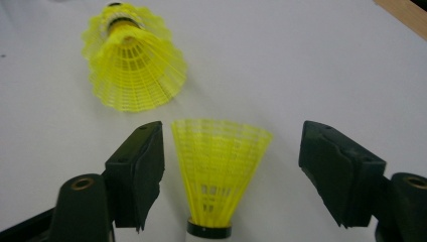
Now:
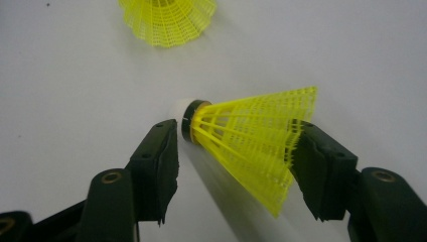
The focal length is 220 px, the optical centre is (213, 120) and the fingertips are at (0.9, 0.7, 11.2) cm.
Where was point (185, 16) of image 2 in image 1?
[155, 81]
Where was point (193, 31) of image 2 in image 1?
[163, 96]
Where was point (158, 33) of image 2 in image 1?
[127, 98]
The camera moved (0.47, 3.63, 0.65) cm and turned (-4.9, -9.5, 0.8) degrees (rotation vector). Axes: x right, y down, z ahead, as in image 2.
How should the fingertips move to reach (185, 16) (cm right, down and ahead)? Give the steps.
Same point in image 1: (155, 81)
Lens distortion: small
Without the rotation = (155, 81) rotated by (4.9, 9.5, -0.8) degrees = (191, 63)
Shift in y = 63 - 16 = 47 px
Pixels from centre = 63 - 120 = -57 px
Depth = (focal length * move down - pixels from centre * move ahead) / shift = (220 * 3.63 - (-57) * 0.65) / 47 = (798.6 - (-37.05)) / 47 = 835.65 / 47 = 17.8 cm
Right of the camera = (x - centre x) * depth / focal length = (185 - 213) * 17.8 / 220 = -2.3 cm
Down from the camera = (y - centre y) * depth / focal length = (16 - 120) * 17.8 / 220 = -8.4 cm
From the fingertips = (right, down, depth) - fingertips = (-2.3, -8.4, 17.8) - (0.9, 0.7, 11.2) = (-3.2, -9.1, 6.6) cm
Is that point where the fingertips would close? no
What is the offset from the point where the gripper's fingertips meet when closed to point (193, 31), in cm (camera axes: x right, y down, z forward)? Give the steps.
Same point in image 1: (163, 96)
Lens distortion: small
Without the rotation = (163, 96) rotated by (4.9, 9.5, -0.8) degrees = (199, 78)
Shift in y = 78 - 31 = 47 px
Pixels from centre = 78 - 120 = -42 px
Depth = (focal length * move down - pixels from centre * move ahead) / shift = (220 * 3.63 - (-42) * 0.65) / 47 = (798.6 - (-27.3)) / 47 = 825.9 / 47 = 17.6 cm
Right of the camera = (x - centre x) * depth / focal length = (193 - 213) * 17.6 / 220 = -1.6 cm
Down from the camera = (y - centre y) * depth / focal length = (31 - 120) * 17.6 / 220 = -7.1 cm
From the fingertips = (right, down, depth) - fingertips = (-1.6, -7.1, 17.6) - (0.9, 0.7, 11.2) = (-2.5, -7.8, 6.4) cm
Is that point where the fingertips would close? no
